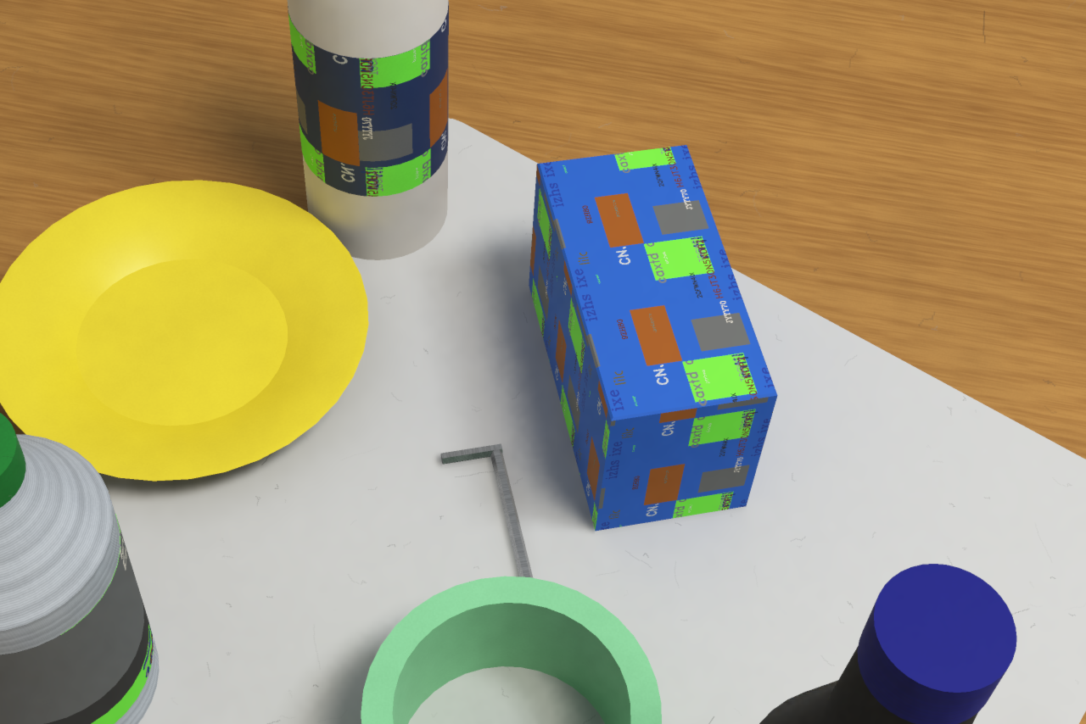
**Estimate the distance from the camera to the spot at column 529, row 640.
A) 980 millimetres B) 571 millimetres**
B

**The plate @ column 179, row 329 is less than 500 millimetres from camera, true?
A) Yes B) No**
B

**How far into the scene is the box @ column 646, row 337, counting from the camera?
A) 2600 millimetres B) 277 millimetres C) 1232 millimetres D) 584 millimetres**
D

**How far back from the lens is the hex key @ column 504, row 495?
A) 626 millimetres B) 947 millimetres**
A

